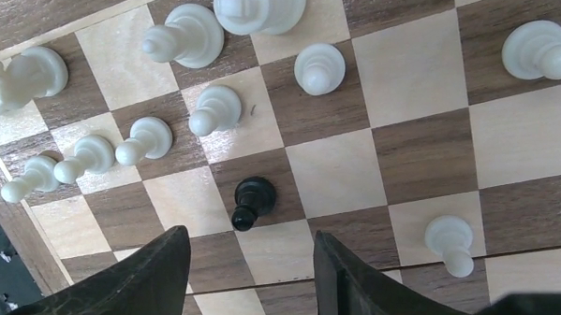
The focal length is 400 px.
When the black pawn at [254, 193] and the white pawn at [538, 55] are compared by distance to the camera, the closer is the white pawn.
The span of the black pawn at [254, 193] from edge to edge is 1.4cm.
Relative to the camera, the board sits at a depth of 13.2cm.
